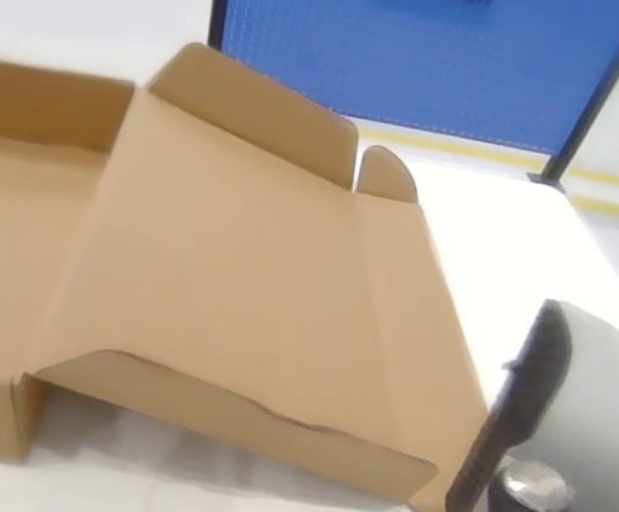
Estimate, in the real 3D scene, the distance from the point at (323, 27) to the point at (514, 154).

3.4ft

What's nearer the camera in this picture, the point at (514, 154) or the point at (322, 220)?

the point at (322, 220)

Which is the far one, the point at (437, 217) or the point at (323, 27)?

the point at (323, 27)

